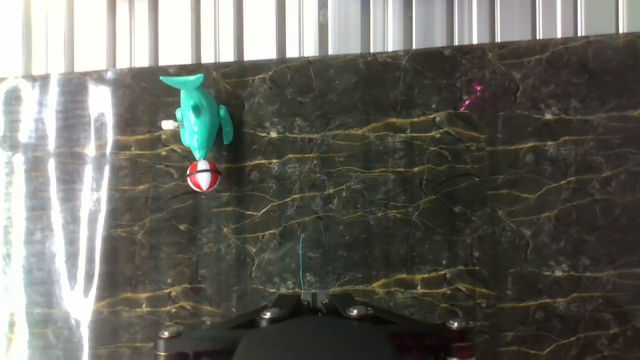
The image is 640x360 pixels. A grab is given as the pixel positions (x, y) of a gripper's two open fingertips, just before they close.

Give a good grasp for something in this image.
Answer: [[178, 148], [236, 126]]

